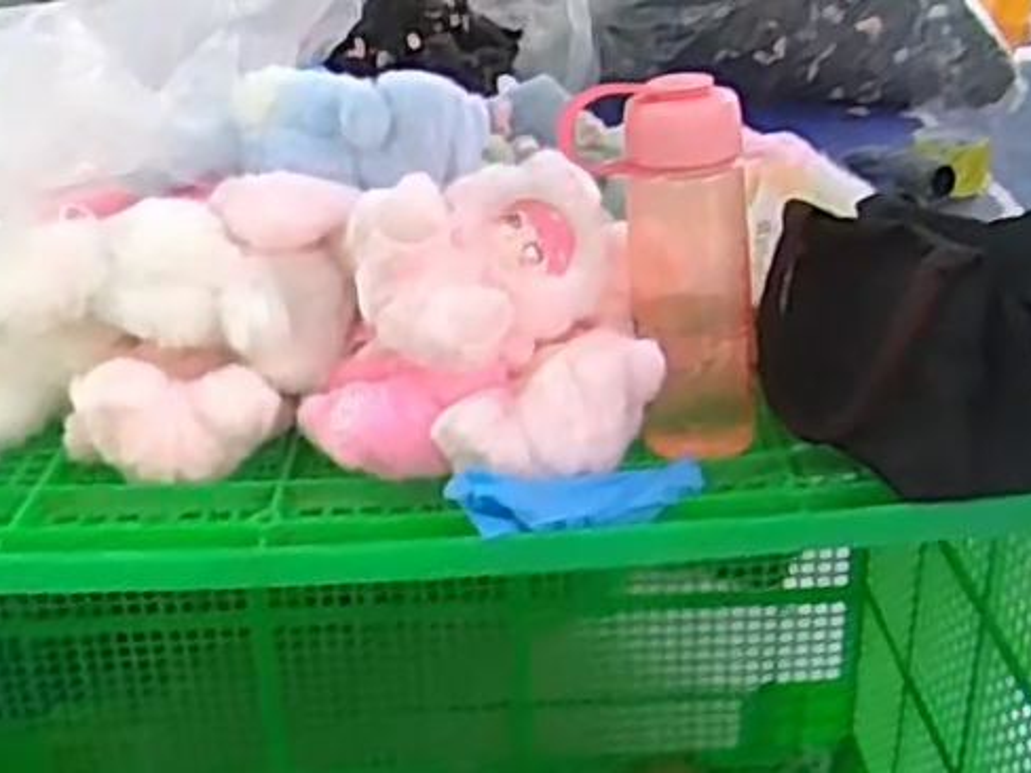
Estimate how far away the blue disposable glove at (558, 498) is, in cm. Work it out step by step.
Edges: (444, 496), (704, 482)
True size ≈ 14.0 cm
Size in pixels = sqrt((704 - 444)^2 + (496 - 482)^2) = 260 px
Focal length ≈ 1350 px
Distance from the camera = focal length * true size / size in pixels = 1350 * 14.0 / 260 = 72.7 cm
